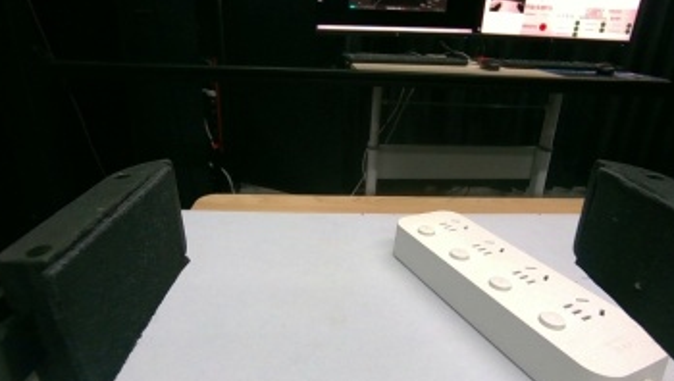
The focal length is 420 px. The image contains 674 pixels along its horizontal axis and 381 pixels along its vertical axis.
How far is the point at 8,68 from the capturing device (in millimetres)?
1056

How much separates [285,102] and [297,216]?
5.588ft

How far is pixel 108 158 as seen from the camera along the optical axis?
132.1cm

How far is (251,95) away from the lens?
208.6cm

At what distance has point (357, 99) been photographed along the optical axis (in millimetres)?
2112

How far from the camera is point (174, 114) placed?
1408 mm

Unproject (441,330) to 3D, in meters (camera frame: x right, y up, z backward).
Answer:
(0.072, -0.095, -0.282)

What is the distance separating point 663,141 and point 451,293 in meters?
2.822

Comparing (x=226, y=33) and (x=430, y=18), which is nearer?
(x=430, y=18)

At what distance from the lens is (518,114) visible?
7.295ft

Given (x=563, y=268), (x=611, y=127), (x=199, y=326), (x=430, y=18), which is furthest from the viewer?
(x=611, y=127)

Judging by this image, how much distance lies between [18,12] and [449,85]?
3.655ft

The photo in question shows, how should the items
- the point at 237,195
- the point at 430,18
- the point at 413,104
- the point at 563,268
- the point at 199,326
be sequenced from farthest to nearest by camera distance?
the point at 413,104 > the point at 430,18 > the point at 237,195 > the point at 563,268 > the point at 199,326

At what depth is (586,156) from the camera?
2429mm

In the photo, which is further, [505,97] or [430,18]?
[505,97]

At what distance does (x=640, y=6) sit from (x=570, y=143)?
91.6cm

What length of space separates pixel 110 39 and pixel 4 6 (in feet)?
0.738

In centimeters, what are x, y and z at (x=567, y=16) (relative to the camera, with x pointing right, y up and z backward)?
(91.4, 69.3, -163.2)

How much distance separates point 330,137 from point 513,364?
1.914 metres

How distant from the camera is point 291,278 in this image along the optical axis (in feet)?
1.111

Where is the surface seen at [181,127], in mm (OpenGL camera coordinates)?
(-527, 213, -1438)

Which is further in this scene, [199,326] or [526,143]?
[526,143]

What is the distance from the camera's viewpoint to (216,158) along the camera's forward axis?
7.013 ft
